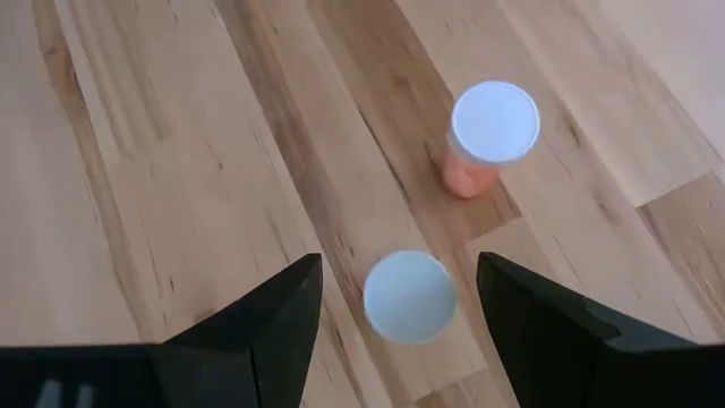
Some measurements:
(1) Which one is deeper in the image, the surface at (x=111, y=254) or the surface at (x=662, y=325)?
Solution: The surface at (x=111, y=254).
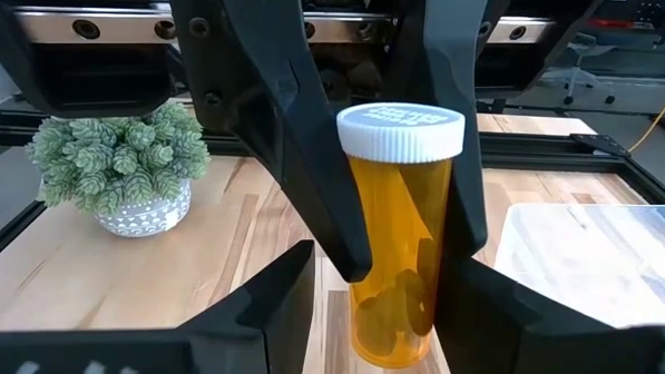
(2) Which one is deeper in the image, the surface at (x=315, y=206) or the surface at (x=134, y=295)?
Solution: The surface at (x=134, y=295).
